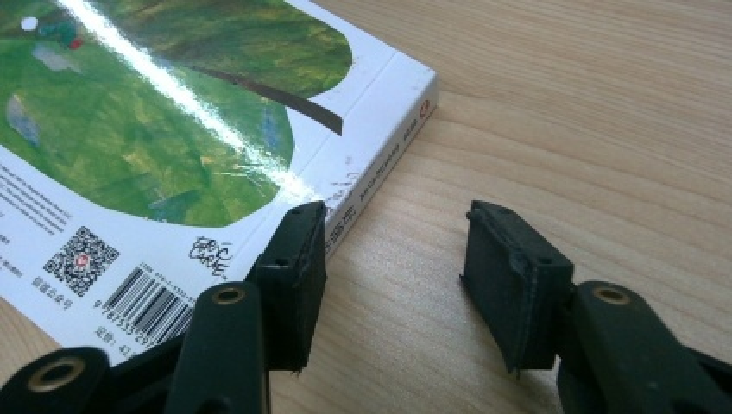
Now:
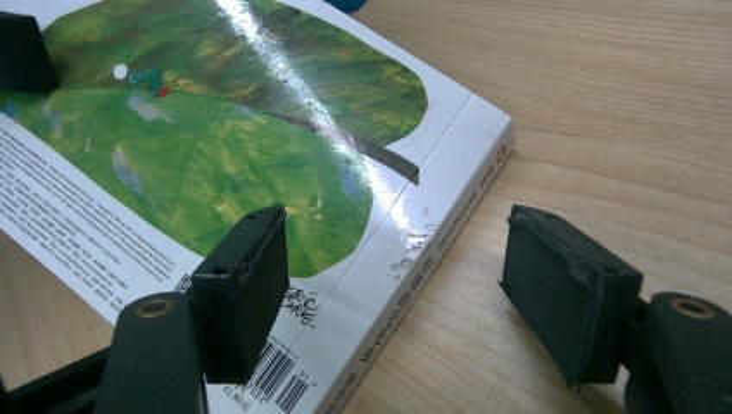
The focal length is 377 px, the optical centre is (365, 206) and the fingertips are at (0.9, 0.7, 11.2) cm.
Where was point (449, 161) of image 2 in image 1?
[373, 112]
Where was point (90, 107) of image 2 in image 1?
out of view
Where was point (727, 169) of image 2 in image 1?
[597, 135]
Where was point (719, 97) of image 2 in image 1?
[596, 72]
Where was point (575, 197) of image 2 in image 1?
[474, 154]
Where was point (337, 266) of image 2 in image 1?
[254, 215]
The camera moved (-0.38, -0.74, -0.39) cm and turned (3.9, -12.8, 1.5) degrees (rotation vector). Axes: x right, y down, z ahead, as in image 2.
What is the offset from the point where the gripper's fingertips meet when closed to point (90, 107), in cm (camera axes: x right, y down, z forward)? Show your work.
In image 1: out of view, so can't triangulate
Estimated depth ≈ 13.3 cm
Right of the camera = (x − centre x) × depth ÷ focal length = (90 − 365) × 13.3 ÷ 377 = -9.7 cm
Down from the camera = (y − centre y) × depth ÷ focal length = (107 − 206) × 13.3 ÷ 377 = -3.5 cm
From the fingertips = (right, down, depth) − fingertips = (-9.7, -3.5, 13.3) − (0.9, 0.7, 11.2) = (-10.6, -4.2, 2.1) cm
Would the fingertips close on that exact spot? no
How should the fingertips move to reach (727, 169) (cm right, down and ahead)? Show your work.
In image 1: (597, 135)
Lens distortion: small
Corrected for the turn = (597, 135) rotated by (-3.9, 12.8, -1.5) degrees = (728, 142)
Shift in y = 142 − 169 = -27 px
Pixels from centre = 142 − 206 = -64 px
Depth = (focal length × move down − pixels from centre × move ahead) ÷ shift = (377 × (-0.74) − (-64) × (-0.39)) ÷ (-27) = (-278.98 − 24.96) ÷ (-27) = -303.94 ÷ (-27) = 11.3 cm
Right of the camera = (x − centre x) × depth ÷ focal length = (727 − 365) × 11.3 ÷ 377 = 10.9 cm
Down from the camera = (y − centre y) × depth ÷ focal length = (169 − 206) × 11.3 ÷ 377 = -1.1 cm
From the fingertips = (right, down, depth) − fingertips = (10.9, -1.1, 11.3) − (0.9, 0.7, 11.2) = (10.0, -1.8, 0.1) cm
Would the fingertips close on that exact spot? no
